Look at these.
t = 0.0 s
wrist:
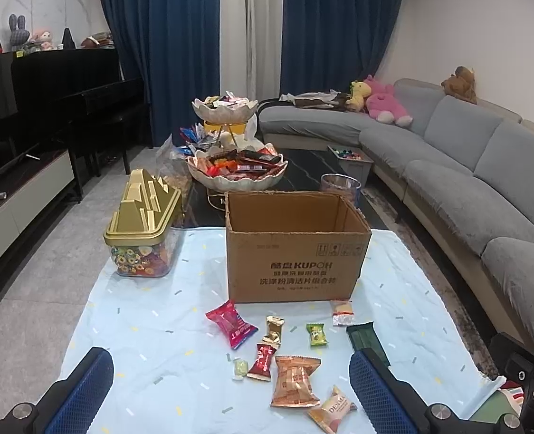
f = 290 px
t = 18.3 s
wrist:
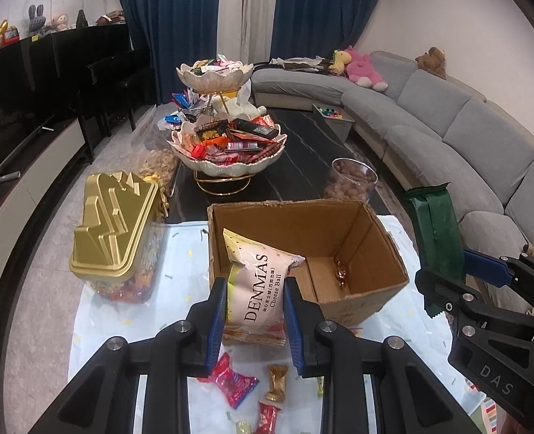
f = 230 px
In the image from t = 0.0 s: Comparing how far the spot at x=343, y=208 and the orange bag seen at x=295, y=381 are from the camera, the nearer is the orange bag seen at x=295, y=381.
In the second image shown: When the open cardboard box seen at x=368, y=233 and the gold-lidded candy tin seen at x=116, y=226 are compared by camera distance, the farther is the open cardboard box.
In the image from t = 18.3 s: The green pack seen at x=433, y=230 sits 0.124 m from the camera.
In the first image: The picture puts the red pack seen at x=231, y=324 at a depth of 0.425 m.
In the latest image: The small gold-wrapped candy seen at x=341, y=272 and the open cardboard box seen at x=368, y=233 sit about 0.101 m from each other.
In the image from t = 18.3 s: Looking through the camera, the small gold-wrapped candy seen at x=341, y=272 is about 0.387 m away.
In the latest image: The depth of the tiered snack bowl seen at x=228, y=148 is 0.474 m.
